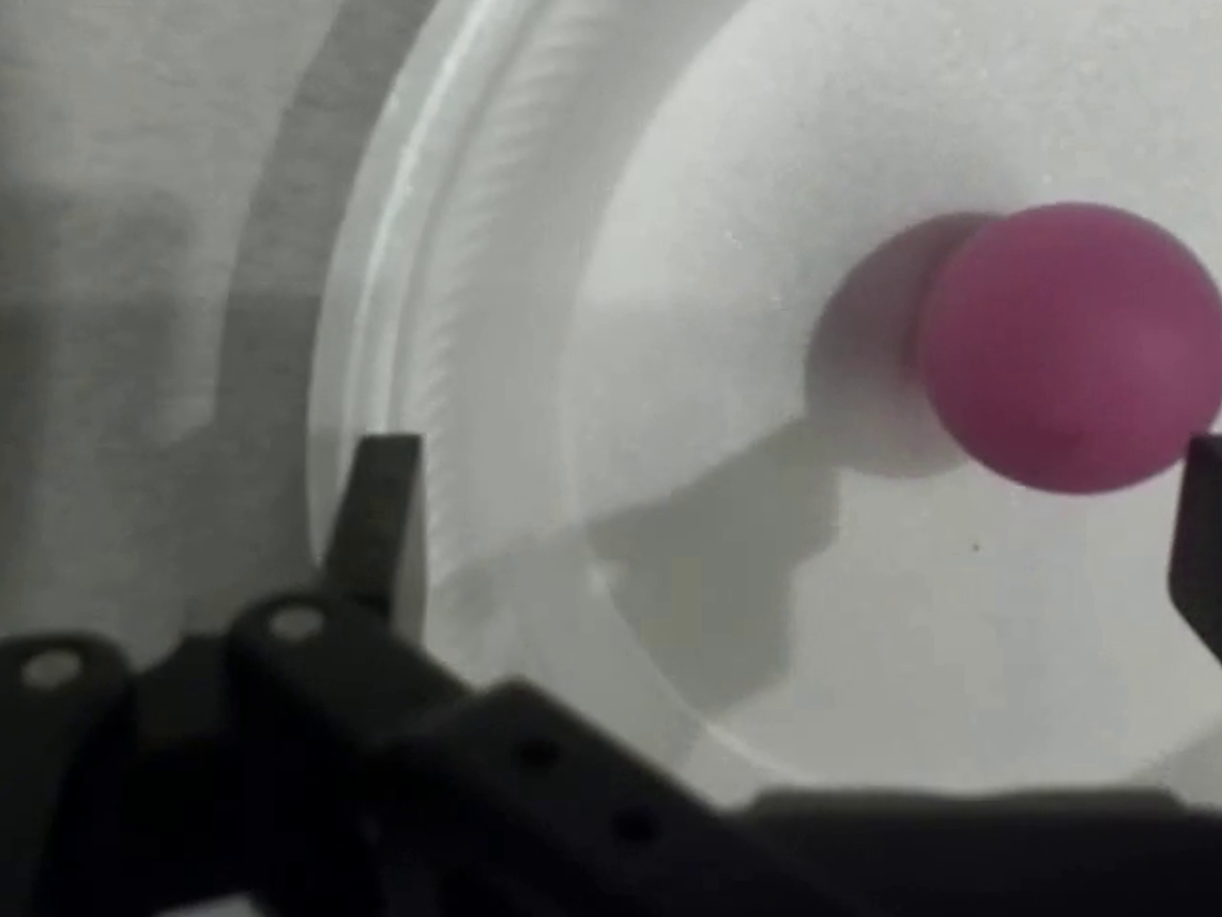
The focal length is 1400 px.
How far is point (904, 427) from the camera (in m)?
0.209
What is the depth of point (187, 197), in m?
0.179
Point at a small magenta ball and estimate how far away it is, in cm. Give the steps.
Location: (1074, 319)
Edges: (986, 466), (1164, 228)
Span in the image = √((1164 − 986)² + (466 − 228)²) = 297 px
True span ≈ 3.8 cm
Distance from the camera = focal length × true span ÷ span in the image = 1400 × 3.8 ÷ 297 = 17.9 cm
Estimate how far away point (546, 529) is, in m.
0.197
